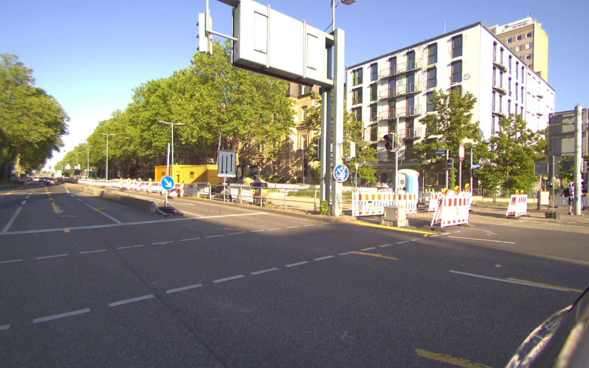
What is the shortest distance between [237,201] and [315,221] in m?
7.59

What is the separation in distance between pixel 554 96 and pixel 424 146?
4200 cm

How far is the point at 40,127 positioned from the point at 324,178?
5862 cm

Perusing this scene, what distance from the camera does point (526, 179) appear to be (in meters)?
31.8

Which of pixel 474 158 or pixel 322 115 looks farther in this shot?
pixel 474 158

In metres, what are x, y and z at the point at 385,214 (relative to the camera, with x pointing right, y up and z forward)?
(3.17, -1.02, 10.84)

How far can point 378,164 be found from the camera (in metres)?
42.9

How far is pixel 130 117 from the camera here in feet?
213

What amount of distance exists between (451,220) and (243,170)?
1343 cm

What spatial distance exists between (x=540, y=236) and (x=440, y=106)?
81.6ft

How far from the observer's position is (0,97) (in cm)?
4690

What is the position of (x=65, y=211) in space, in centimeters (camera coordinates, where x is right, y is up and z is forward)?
(-1062, -122, 1421)

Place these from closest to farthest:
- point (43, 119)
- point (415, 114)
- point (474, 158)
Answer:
point (474, 158) < point (415, 114) < point (43, 119)

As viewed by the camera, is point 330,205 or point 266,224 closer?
point 266,224

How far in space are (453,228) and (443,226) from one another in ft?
1.61

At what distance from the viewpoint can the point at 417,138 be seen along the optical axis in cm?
3865

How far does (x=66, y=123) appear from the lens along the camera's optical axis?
65.9 meters

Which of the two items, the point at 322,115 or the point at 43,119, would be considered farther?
the point at 43,119

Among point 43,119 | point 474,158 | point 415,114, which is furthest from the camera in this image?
point 43,119

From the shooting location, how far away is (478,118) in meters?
33.4

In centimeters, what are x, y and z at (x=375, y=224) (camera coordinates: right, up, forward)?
(267, -130, 1026)

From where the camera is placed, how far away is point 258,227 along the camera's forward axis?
9474mm

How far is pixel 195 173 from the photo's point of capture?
84.0 feet
